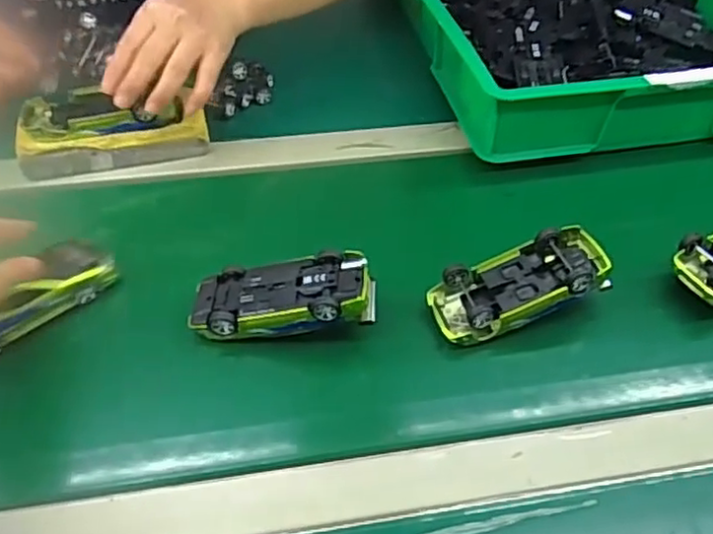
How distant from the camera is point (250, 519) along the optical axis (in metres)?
0.402

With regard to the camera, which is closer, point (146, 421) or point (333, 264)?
point (333, 264)

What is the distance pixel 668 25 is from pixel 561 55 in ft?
0.539

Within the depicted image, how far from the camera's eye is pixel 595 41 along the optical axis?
693 millimetres

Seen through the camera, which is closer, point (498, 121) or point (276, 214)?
point (498, 121)

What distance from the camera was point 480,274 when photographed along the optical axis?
1.662ft

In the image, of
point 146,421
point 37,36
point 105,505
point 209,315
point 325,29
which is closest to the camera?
point 105,505

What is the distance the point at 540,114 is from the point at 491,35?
14.9 cm

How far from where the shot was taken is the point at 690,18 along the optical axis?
28.69 inches

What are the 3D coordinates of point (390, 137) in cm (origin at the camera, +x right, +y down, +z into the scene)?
(3.4, -12.9, 66.4)

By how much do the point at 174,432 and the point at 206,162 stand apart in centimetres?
25.5

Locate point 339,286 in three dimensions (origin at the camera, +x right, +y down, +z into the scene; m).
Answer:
(-0.012, 0.013, 0.472)

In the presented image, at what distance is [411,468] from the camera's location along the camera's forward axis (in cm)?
41.2

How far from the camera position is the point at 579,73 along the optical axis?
679 millimetres

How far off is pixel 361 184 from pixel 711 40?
41.5 centimetres

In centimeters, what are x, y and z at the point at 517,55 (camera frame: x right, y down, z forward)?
(16.1, -21.1, 66.4)

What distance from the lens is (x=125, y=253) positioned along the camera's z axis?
0.685m

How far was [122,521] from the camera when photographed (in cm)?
39.5

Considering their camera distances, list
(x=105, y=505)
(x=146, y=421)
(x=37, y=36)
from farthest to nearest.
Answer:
(x=37, y=36)
(x=146, y=421)
(x=105, y=505)

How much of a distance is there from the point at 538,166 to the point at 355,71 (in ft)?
1.342

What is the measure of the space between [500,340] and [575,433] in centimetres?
8.8

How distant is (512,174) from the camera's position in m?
0.655

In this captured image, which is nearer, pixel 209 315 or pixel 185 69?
pixel 209 315
